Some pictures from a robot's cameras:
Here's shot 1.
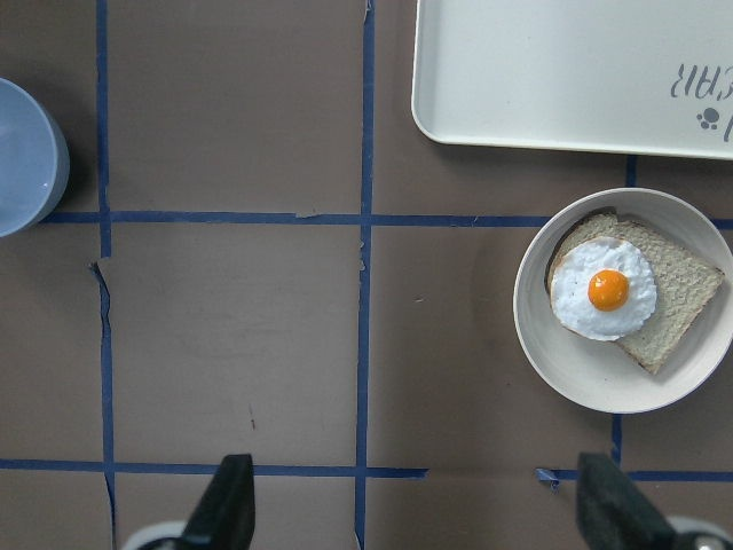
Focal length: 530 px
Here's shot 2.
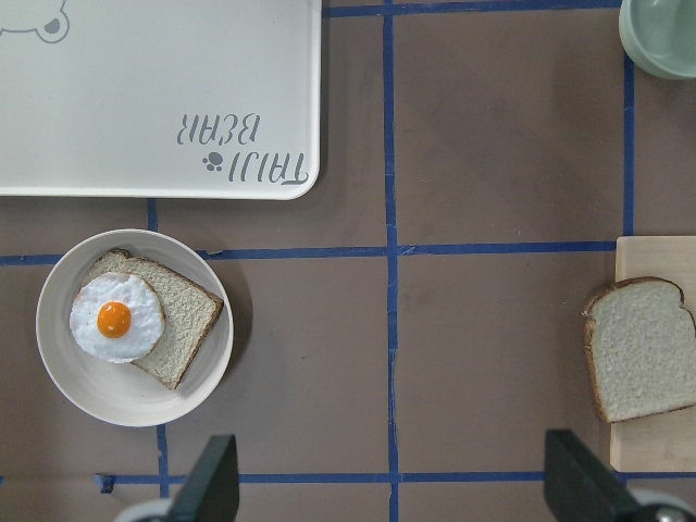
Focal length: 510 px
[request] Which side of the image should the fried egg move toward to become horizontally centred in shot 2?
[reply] Right
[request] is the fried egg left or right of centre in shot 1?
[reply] Right
